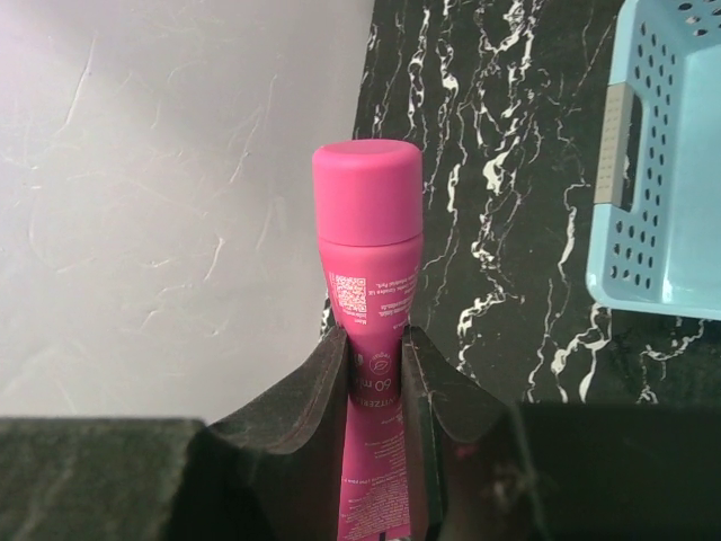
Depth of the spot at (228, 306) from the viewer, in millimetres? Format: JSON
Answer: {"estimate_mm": 642}
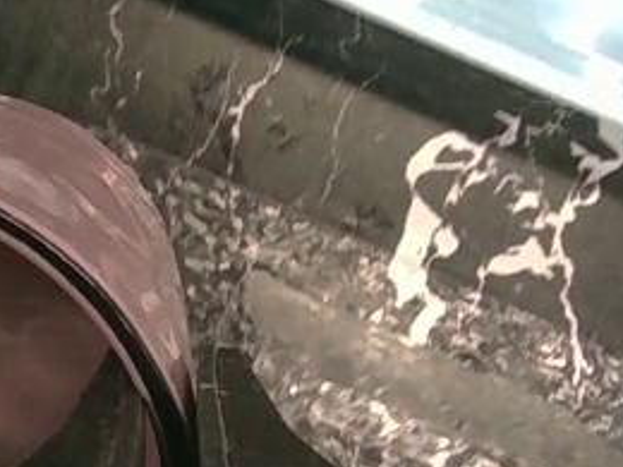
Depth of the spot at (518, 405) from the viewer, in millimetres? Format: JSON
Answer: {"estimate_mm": 317}
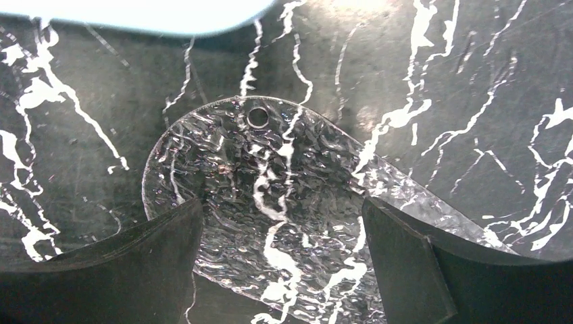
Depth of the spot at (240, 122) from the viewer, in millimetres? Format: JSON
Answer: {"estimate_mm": 137}
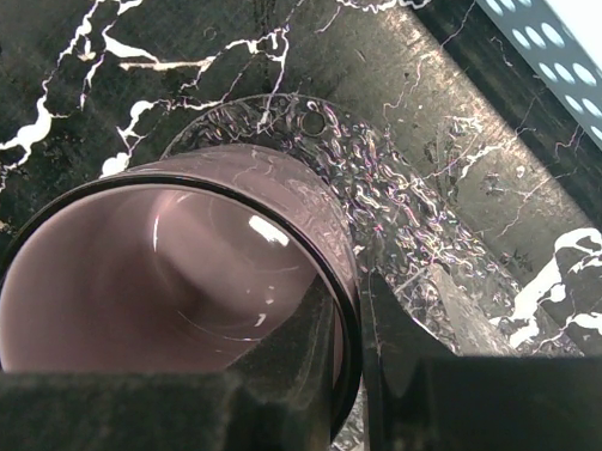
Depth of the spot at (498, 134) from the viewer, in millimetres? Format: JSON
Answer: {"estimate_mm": 198}
